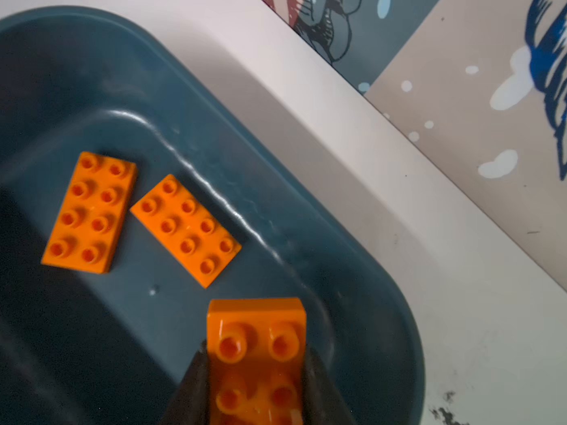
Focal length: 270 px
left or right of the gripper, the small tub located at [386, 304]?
My answer: right.
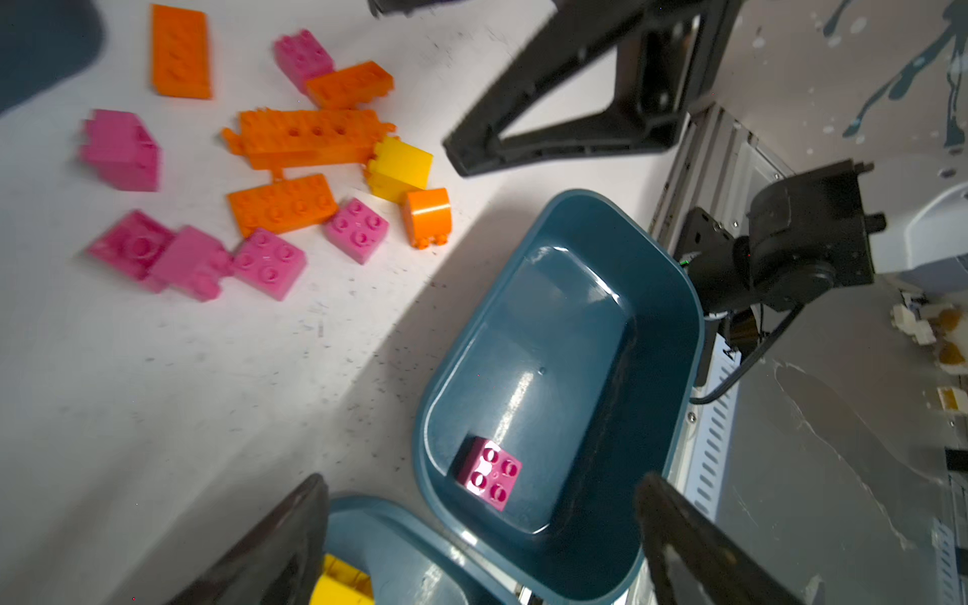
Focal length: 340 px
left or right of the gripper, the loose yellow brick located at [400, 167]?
My answer: left.
